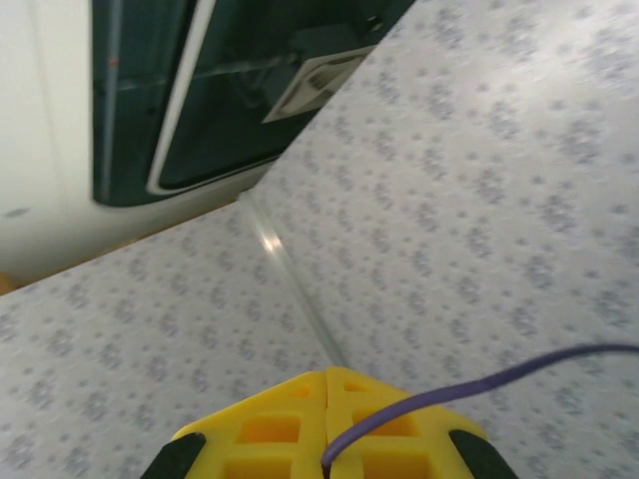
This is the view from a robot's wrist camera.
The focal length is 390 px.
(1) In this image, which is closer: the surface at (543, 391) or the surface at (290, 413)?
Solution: the surface at (290, 413)
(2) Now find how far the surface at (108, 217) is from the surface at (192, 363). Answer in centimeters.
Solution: 293.8 cm
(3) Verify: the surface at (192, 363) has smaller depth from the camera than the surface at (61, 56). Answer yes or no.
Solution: yes
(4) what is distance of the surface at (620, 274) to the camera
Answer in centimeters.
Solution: 44.0 cm
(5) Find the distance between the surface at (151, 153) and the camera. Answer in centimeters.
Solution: 292.2 cm
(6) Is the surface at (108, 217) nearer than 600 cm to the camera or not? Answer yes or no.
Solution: yes
